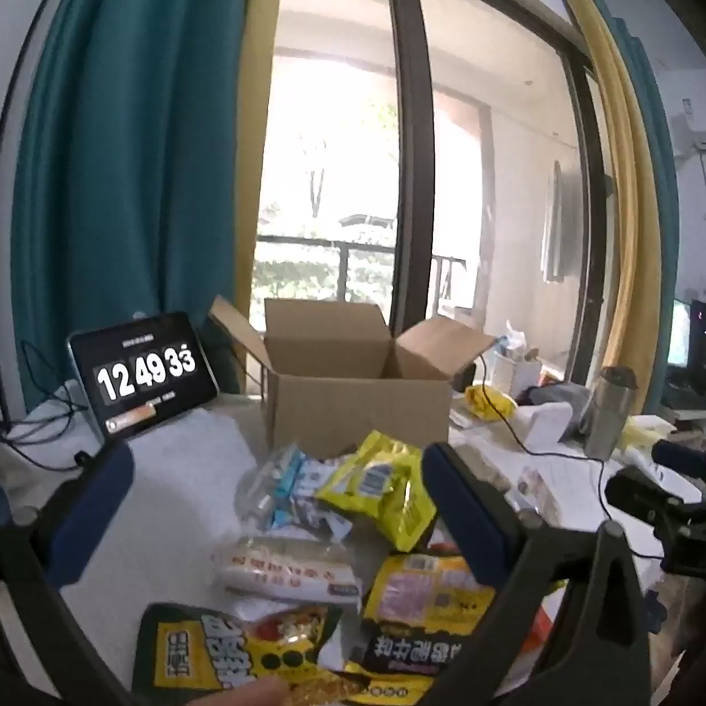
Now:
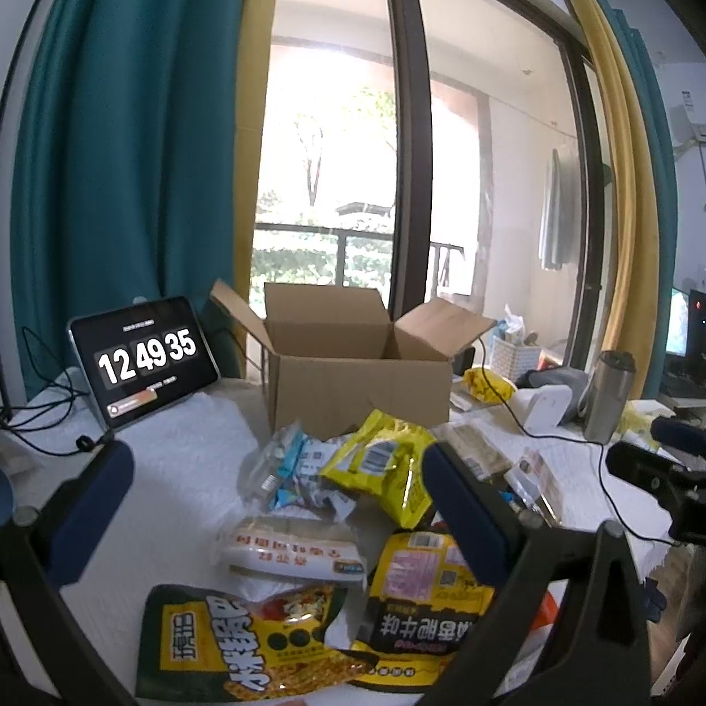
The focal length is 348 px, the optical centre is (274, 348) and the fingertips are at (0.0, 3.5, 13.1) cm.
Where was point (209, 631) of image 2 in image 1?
[204, 650]
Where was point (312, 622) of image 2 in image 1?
[305, 643]
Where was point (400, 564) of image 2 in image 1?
[395, 586]
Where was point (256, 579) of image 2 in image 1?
[251, 599]
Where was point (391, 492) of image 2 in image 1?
[387, 515]
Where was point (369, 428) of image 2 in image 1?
[367, 449]
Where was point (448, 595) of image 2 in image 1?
[442, 617]
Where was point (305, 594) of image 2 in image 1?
[299, 615]
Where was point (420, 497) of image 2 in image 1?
[417, 520]
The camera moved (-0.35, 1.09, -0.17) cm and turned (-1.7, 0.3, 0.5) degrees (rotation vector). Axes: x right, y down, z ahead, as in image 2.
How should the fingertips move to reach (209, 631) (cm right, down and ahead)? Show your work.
Match in image 1: (204, 650)
Lens distortion: too large to triangulate
Estimated depth: about 18.4 cm
Right of the camera: about -4.6 cm
Down from the camera: about 20.3 cm
From the fingertips = (right, down, depth) - fingertips = (-4.6, 20.3, 18.4) - (0.0, 3.5, 13.1) = (-4.6, 16.8, 5.3) cm
Between the fingers? no
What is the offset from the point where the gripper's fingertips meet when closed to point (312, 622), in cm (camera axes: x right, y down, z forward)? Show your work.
Match in image 1: (305, 643)
Lens distortion: too large to triangulate
Estimated depth: about 18.8 cm
Right of the camera: about 2.7 cm
Down from the camera: about 19.4 cm
From the fingertips = (right, down, depth) - fingertips = (2.7, 19.4, 18.8) - (0.0, 3.5, 13.1) = (2.7, 15.9, 5.7) cm
Between the fingers? no
